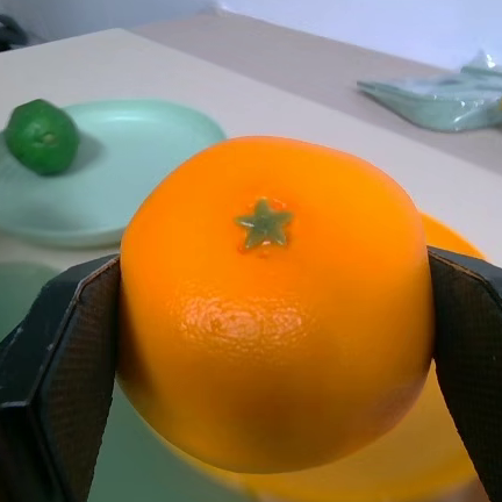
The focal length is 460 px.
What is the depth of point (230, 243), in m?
0.08
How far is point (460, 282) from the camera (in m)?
0.08
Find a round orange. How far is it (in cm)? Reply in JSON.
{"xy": [277, 293], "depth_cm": 7.5}
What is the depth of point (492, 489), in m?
0.07
